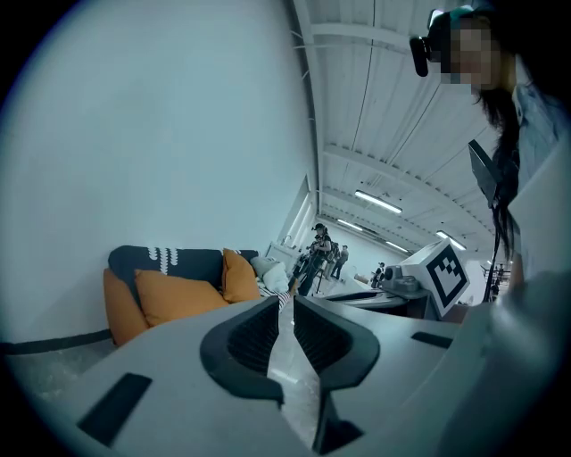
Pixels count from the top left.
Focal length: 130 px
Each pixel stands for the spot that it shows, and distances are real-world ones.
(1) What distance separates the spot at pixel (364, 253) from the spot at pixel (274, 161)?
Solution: 469cm.
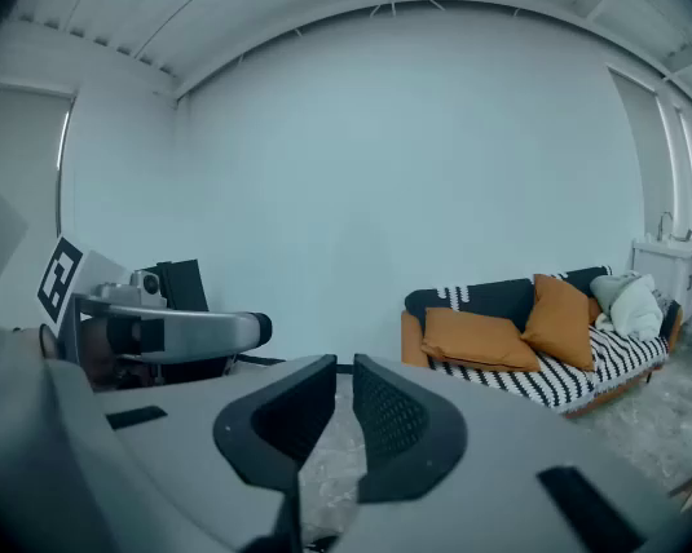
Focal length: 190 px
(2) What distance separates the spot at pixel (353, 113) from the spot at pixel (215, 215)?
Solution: 132cm.
